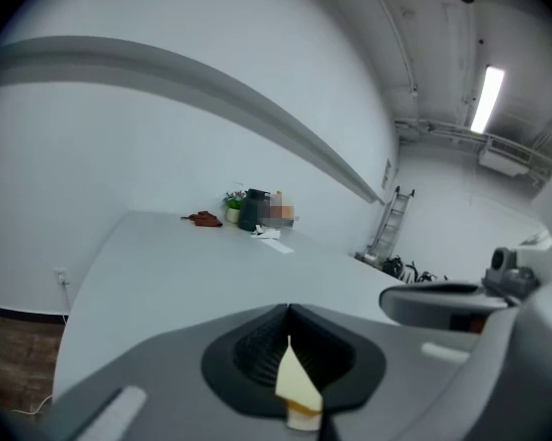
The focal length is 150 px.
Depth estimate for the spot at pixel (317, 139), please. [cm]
About 107.3 centimeters.
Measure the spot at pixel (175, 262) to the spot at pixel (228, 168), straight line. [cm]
About 63.2 centimeters.
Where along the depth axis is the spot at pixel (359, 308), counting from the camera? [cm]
About 31.9 centimeters.
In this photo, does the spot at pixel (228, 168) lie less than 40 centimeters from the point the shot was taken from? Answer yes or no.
No.
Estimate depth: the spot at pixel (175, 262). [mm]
About 337 millimeters.
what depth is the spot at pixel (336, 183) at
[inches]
About 61.9 inches.
